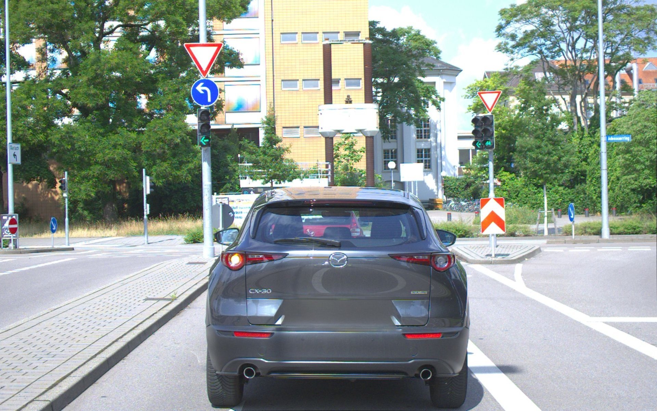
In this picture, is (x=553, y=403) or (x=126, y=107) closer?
(x=553, y=403)

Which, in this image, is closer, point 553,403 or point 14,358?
point 553,403

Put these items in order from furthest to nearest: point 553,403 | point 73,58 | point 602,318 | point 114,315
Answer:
point 73,58 → point 602,318 → point 114,315 → point 553,403

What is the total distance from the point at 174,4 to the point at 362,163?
65.8 feet

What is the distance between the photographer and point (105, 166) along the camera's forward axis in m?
62.4

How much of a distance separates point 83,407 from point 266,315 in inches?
63.2

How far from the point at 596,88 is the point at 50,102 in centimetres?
3682

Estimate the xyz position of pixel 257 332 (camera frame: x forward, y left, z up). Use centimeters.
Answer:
(726, 43, -80)

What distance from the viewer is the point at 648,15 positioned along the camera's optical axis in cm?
7718

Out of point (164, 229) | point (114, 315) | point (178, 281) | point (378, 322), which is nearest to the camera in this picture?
point (378, 322)

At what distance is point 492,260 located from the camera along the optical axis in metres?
24.4

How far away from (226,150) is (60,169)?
11851 mm

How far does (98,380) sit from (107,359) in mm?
733

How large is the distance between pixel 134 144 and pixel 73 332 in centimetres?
5213

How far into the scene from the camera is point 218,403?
7644 millimetres

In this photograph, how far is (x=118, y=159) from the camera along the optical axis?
62.2 meters

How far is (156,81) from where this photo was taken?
214ft

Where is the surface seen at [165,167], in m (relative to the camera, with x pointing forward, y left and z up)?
(63.79, 8.73, 1.83)

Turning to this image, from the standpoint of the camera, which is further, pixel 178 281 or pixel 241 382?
pixel 178 281

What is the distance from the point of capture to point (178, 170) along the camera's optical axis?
64.4 metres

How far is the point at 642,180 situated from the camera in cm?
5714

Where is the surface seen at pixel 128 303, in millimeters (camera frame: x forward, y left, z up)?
(14517, 2455, -1258)

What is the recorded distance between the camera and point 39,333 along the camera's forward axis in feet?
37.5
